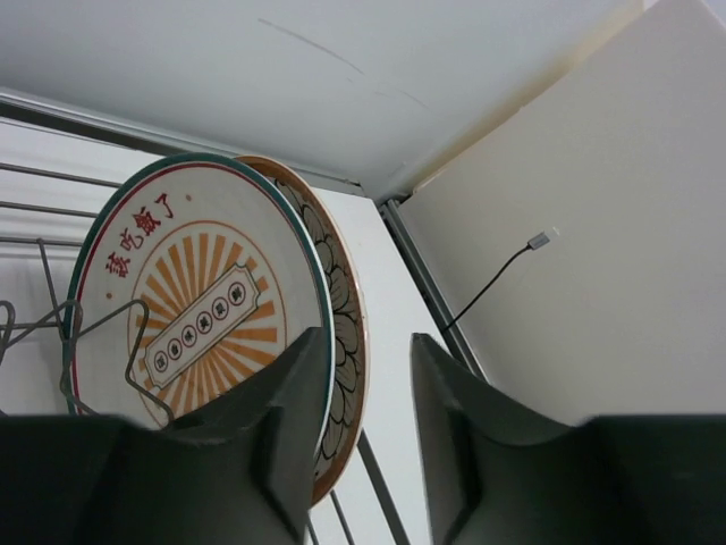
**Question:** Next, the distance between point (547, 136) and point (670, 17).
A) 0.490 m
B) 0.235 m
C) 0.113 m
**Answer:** B)

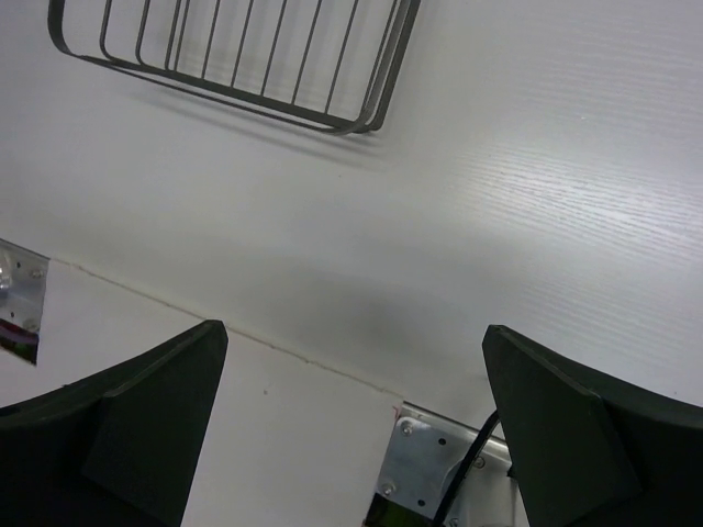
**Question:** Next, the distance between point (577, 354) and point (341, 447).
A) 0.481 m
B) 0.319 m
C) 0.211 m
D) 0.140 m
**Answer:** C)

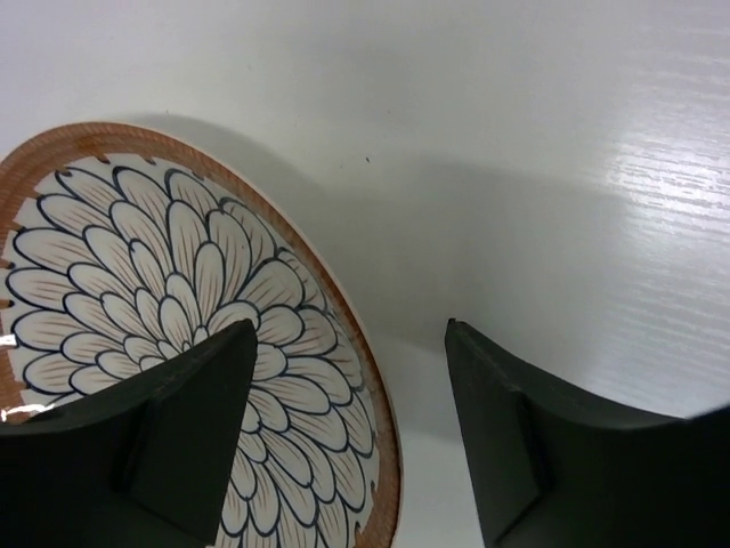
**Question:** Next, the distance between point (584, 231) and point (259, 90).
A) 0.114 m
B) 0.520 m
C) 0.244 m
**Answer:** A)

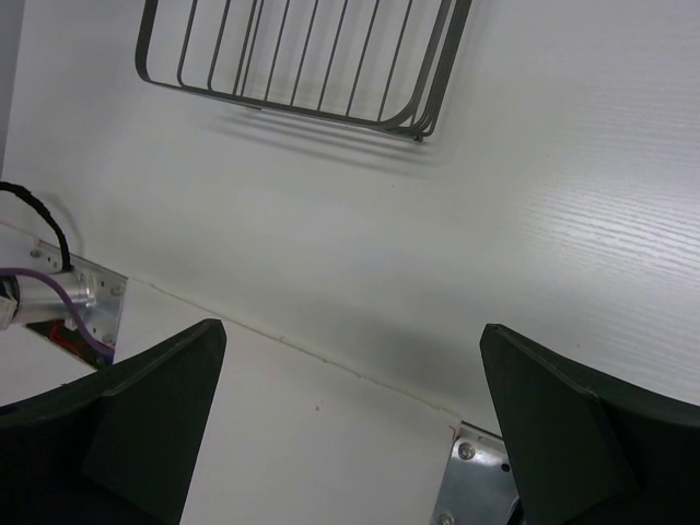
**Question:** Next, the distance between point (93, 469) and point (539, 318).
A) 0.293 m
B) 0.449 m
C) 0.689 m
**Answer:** A)

